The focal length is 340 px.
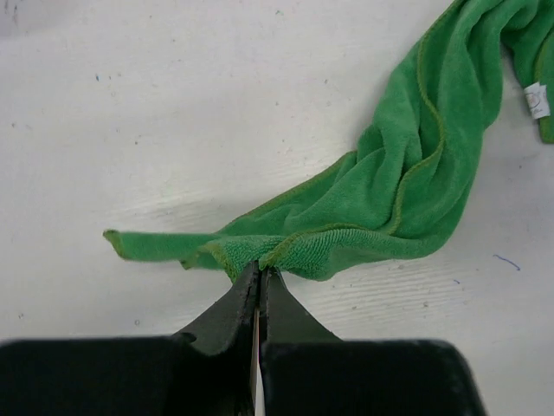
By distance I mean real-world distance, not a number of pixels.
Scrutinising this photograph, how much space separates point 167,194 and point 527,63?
0.302 m

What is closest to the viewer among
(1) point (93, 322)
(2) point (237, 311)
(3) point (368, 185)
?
(2) point (237, 311)

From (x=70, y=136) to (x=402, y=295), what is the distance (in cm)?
29.8

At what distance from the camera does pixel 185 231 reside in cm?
26.9

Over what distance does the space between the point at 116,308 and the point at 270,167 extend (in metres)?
0.166

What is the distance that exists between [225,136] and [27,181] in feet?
0.541

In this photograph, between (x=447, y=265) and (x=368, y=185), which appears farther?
(x=447, y=265)

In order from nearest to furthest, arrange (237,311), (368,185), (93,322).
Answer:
(237,311)
(368,185)
(93,322)

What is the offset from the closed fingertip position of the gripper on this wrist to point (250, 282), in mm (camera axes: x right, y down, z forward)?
(-3, 0, -33)

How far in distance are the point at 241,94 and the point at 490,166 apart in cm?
21.2

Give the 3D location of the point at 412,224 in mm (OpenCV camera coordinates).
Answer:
(83, 8, 215)

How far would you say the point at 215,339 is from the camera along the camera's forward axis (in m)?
0.071

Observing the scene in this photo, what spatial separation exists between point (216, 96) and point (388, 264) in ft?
0.636

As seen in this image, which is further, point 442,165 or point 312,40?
point 312,40

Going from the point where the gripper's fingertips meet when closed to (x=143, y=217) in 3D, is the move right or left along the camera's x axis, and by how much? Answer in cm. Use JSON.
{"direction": "left", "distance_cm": 10.4}

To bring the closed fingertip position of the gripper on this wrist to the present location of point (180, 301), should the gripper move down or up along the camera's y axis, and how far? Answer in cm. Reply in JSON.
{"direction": "down", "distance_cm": 4.7}

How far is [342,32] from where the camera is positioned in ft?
0.910

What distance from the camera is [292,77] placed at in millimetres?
275

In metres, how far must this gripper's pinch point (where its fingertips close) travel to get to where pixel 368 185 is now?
0.105

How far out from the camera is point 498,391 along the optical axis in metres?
0.266

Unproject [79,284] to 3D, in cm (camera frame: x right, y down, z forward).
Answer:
(-16.3, 5.9, 26.7)

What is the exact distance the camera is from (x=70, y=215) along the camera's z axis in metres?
0.269

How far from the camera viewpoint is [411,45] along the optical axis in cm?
27.7

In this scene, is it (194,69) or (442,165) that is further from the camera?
(194,69)

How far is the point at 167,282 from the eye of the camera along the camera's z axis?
10.53 inches

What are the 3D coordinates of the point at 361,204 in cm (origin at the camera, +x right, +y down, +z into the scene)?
(5.0, -0.4, 21.3)

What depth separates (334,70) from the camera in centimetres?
27.6
